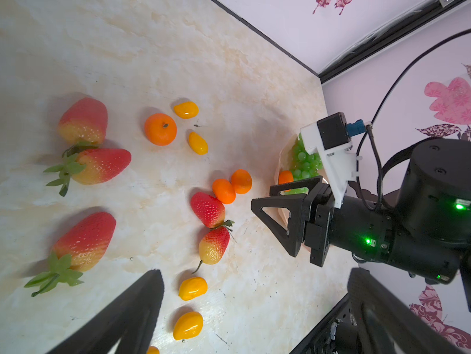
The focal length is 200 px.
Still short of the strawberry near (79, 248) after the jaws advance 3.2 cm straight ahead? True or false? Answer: True.
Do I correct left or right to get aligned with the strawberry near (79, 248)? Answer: Left.
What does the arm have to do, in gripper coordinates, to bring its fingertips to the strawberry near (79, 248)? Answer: 16.3 cm left, 5.8 cm down and 7.2 cm forward.
